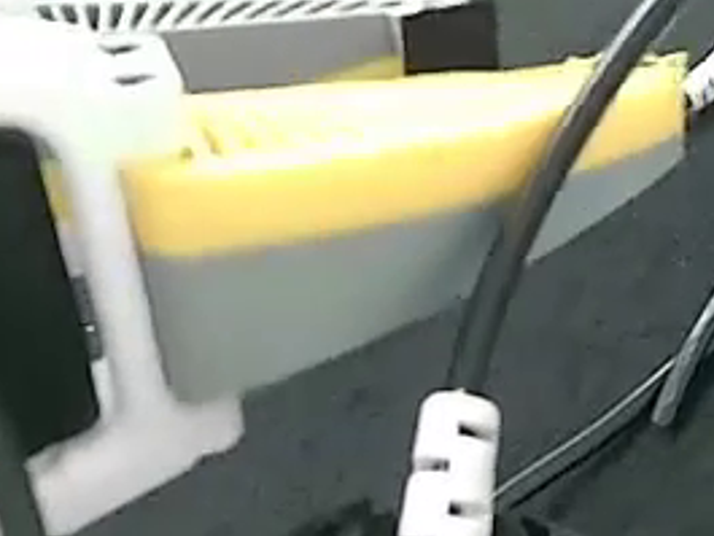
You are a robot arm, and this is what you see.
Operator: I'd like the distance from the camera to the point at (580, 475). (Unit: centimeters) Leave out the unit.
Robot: 24.0
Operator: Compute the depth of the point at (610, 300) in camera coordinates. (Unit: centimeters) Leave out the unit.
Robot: 26.8
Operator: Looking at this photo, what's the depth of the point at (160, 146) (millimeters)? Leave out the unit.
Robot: 105
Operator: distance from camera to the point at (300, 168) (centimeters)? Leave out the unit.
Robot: 10.7
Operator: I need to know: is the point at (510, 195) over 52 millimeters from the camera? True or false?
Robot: True.
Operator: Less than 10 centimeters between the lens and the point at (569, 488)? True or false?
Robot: False.
